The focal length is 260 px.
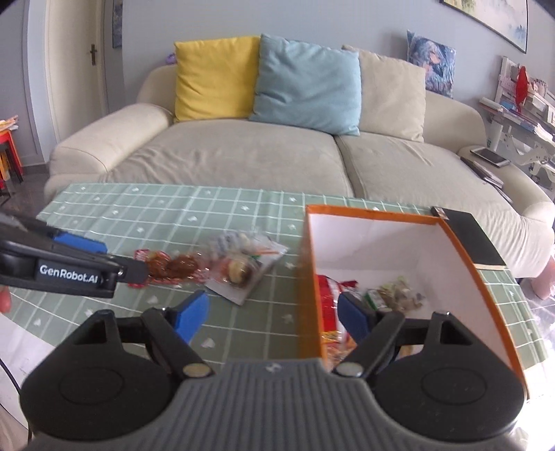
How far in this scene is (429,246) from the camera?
0.36 metres

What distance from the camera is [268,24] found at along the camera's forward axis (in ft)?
3.35

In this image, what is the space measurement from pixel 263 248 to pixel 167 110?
1.05 metres

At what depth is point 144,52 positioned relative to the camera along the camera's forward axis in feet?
3.62

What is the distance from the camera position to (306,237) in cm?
30.9

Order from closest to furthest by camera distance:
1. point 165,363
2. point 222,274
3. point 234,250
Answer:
1. point 165,363
2. point 222,274
3. point 234,250

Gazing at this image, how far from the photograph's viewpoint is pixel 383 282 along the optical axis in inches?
14.92

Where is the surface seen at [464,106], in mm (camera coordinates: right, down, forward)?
(1077, -720, 1040)

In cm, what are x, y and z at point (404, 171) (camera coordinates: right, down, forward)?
(40.5, -19.1, 71.7)

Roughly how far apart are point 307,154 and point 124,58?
1.37 m

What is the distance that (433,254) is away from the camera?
343 mm

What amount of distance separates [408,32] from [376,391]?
1.57 m

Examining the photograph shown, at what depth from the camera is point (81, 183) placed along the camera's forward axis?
58.7cm

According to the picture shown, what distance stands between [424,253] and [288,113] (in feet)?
2.54

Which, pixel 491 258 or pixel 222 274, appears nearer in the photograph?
pixel 222 274

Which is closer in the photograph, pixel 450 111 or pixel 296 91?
pixel 296 91

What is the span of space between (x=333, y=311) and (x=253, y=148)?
0.58 meters

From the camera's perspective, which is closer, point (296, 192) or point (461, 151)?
point (296, 192)

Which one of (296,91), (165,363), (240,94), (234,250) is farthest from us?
(240,94)

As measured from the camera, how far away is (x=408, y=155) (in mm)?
816

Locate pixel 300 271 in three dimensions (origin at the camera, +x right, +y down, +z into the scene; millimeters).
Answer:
(34, 49, 337)

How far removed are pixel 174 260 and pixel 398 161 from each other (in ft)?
2.44

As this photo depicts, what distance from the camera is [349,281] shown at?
1.171ft
